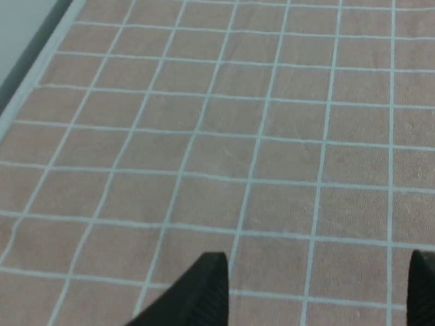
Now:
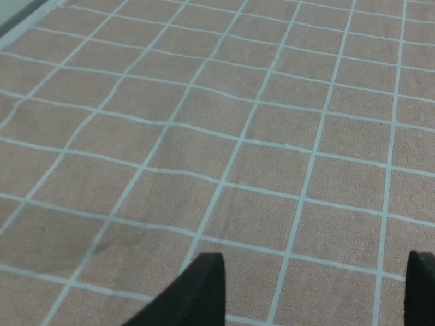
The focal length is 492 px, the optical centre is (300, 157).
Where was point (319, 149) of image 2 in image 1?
[316, 235]
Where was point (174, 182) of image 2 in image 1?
hidden
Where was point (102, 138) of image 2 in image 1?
[102, 258]
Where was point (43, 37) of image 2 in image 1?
[26, 133]
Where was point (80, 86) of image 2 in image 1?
[72, 193]
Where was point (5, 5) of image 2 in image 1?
out of view
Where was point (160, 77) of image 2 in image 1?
[149, 166]
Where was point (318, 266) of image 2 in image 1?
out of view
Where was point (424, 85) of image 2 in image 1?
[419, 130]
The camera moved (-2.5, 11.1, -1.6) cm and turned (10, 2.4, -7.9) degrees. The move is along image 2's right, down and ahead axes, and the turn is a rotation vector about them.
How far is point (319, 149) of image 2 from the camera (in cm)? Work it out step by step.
In image 1: (316, 235)
Lens distortion: small
Without the rotation = (316, 235) rotated by (-10, -2.4, 7.9) degrees = (278, 326)
Shift in y = 326 - 149 = 177 px
Pixels from centre = 326 - 157 = 169 px
Depth = (focal length * move down - pixels from centre * move ahead) / shift = (492 * 11.1 - 169 * (-1.6)) / 177 = (5461.2 - (-270.4)) / 177 = 5731.6 / 177 = 32.4 cm
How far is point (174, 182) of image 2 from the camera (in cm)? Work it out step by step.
In image 1: hidden, so can't triangulate
Depth by eye ~ 29.1 cm
